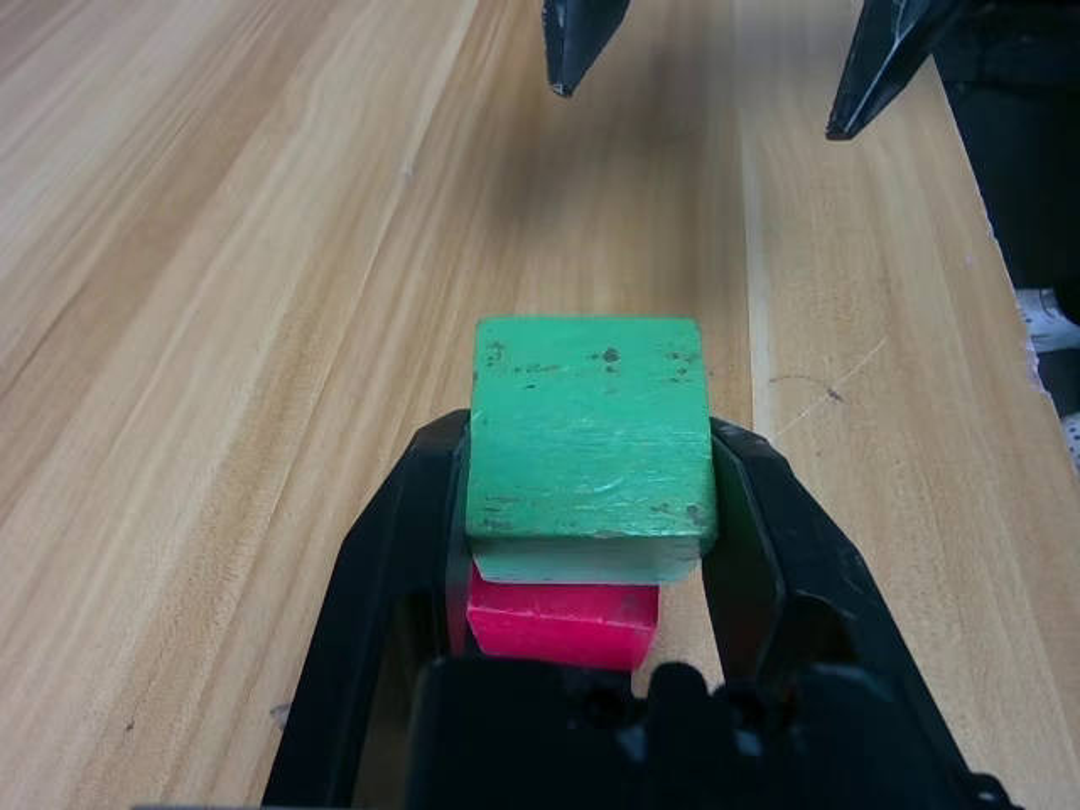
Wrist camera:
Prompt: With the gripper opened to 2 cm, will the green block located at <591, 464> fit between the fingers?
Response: No

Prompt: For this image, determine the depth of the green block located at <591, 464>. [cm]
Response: 10.5 cm

